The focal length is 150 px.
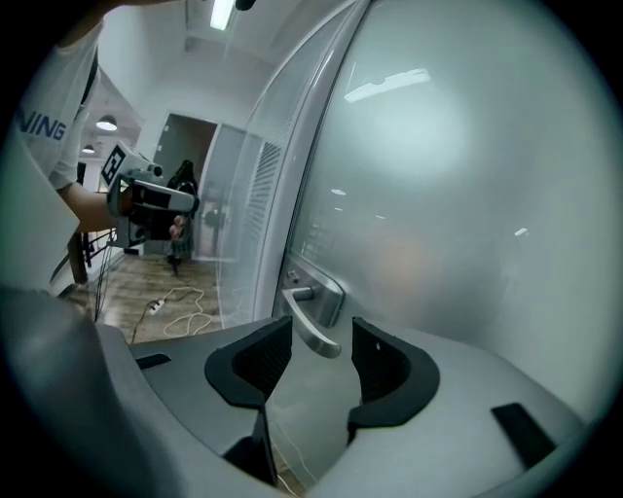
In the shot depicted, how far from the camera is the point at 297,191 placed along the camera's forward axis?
29.6cm

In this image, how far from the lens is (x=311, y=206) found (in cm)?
27.6

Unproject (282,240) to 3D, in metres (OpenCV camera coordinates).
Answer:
(-0.068, -0.012, 0.310)

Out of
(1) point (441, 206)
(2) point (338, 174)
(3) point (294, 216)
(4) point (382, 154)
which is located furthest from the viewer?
(3) point (294, 216)

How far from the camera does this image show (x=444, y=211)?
112 mm

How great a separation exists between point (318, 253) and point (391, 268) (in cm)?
12.6

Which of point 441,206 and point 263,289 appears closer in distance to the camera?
point 441,206

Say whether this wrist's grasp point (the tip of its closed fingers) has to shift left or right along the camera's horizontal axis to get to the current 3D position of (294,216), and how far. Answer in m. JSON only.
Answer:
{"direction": "left", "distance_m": 0.037}

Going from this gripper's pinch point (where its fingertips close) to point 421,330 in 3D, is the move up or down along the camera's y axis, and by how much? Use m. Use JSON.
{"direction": "down", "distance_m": 0.031}

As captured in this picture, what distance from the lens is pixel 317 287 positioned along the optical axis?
0.712 ft

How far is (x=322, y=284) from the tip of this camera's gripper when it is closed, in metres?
0.105

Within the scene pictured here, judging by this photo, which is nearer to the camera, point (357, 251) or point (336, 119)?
point (357, 251)

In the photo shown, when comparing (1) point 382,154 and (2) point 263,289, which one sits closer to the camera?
(1) point 382,154

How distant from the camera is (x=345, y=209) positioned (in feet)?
0.694

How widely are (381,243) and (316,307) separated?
5.24 inches

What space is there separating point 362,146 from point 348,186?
6.8 centimetres

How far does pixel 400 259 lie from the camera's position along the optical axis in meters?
0.143

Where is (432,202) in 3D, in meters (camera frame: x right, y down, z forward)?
(0.118, -0.043, 0.120)

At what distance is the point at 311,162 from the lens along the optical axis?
0.945 ft

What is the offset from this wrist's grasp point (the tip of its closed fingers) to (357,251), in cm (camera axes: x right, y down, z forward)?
(6.4, -4.6, 8.1)

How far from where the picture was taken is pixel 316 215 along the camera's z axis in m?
0.262

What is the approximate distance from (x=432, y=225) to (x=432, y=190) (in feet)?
0.121

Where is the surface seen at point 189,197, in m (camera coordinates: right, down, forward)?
(-0.181, -0.070, 0.169)

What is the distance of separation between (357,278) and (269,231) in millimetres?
213

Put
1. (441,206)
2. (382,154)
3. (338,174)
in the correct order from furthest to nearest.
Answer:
(338,174), (382,154), (441,206)

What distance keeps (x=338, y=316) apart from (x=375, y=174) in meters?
0.204

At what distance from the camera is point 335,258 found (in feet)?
0.713
